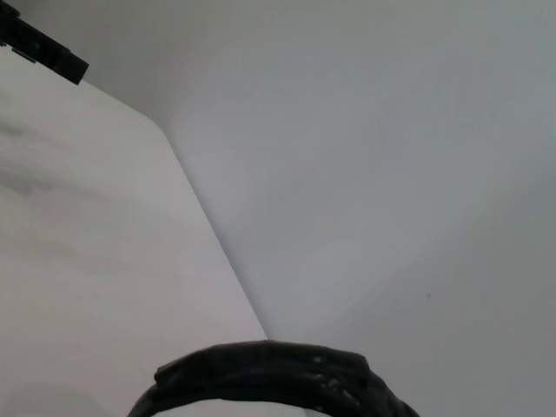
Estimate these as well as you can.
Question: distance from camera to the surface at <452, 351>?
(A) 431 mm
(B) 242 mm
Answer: A

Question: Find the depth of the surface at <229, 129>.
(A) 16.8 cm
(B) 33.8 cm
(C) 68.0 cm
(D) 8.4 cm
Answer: C

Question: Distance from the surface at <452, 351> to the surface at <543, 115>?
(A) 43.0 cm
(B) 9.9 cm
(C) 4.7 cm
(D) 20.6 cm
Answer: D

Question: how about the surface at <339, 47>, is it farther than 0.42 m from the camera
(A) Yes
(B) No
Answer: A

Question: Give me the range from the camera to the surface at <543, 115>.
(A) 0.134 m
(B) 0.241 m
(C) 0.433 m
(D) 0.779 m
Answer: C

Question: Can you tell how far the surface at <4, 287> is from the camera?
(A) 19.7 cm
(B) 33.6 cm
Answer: B

